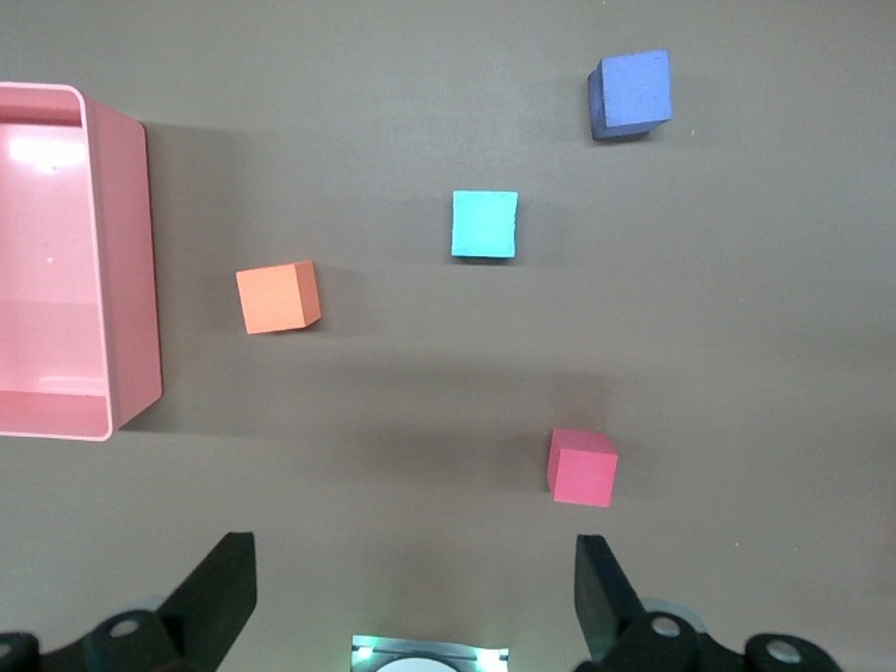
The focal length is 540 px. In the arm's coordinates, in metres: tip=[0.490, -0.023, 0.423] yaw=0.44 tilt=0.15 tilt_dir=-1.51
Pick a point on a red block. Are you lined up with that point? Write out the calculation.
Red block: at (583, 458)
Spot straight below the gripper: (464, 309)
Error right in the image ≈ 0.121 m
Error up in the image ≈ -0.144 m
Image right, in the arm's axes = (cos(yaw), sin(yaw)) = (cos(0.44), sin(0.44)) = (0.905, 0.426)
Image up, in the arm's axes = (-sin(yaw), cos(yaw)) = (-0.426, 0.905)
Move = error right × image right + error up × image up = 0.121 × (0.905, 0.426) + (-0.144) × (-0.426, 0.905) = (0.171, -0.079) m
Target = tip + move = (0.490, -0.023) + (0.171, -0.079) = (0.661, -0.102) m
Distance to move = √(0.171² + (-0.079)²) = 0.188 m
Lined up (within 0.02 m)? 0.188 ≥ 0.02, so no
